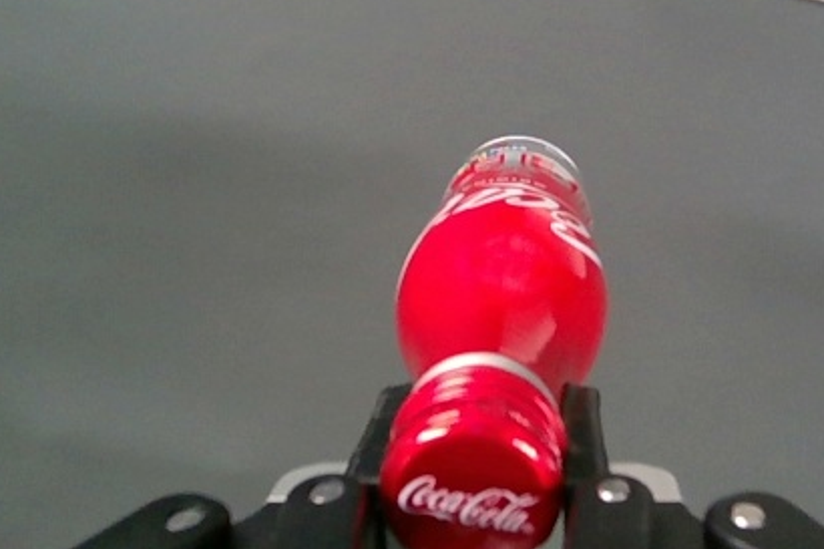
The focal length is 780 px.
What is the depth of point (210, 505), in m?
0.11
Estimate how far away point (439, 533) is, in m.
0.11
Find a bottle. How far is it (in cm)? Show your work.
Position in the image: (503, 294)
Opposite edges: (400, 346), (590, 362)
Apparent size = sqrt((590 - 400)^2 + (362 - 346)^2) = 191 px
Real size: about 4.1 cm
Depth = focal length * real size / apparent size = 780 * 4.1 / 191 = 16.7 cm
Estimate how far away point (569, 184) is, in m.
0.22
